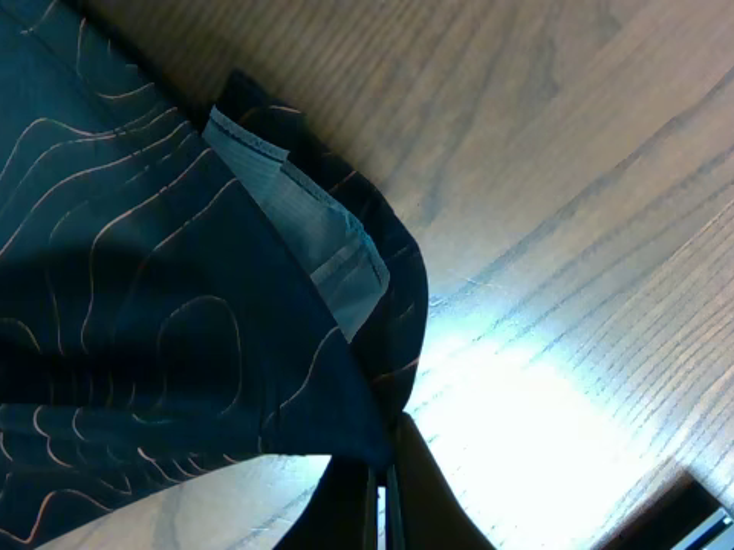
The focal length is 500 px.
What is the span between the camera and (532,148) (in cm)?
22.0

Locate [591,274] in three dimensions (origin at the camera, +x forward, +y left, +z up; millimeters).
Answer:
(235, -108, 0)

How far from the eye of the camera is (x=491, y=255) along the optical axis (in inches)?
9.07

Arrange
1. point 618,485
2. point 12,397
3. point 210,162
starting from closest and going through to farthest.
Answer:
point 210,162, point 12,397, point 618,485

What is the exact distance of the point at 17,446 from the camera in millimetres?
235

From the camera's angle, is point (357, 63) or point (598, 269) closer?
point (357, 63)

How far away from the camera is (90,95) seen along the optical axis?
202 millimetres

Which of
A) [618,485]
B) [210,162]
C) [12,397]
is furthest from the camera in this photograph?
[618,485]

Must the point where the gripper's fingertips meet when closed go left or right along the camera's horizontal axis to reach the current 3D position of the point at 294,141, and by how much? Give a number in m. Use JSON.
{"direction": "left", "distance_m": 0.033}

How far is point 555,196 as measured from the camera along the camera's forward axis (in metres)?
0.23

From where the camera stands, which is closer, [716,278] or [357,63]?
[357,63]

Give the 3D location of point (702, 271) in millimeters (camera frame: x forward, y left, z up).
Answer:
(238, -165, 2)

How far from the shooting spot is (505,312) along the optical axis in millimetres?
237

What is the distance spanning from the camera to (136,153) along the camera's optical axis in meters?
0.21

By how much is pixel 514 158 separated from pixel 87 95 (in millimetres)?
181

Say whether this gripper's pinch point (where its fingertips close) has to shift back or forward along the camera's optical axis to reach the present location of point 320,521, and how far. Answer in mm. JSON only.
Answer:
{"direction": "back", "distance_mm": 37}

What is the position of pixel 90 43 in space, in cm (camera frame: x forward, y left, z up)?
(19.8, 11.0, 9.2)

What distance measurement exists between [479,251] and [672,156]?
0.324 feet

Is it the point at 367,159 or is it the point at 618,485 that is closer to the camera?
the point at 367,159

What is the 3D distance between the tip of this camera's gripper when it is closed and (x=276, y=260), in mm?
133

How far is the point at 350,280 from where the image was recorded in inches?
8.88

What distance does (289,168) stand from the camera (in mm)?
215

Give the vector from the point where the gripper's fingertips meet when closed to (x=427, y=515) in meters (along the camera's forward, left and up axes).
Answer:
(-0.036, -0.005, 0.006)

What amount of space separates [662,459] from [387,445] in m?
0.25

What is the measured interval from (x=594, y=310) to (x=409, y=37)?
15.3 centimetres

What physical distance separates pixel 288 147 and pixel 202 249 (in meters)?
0.06
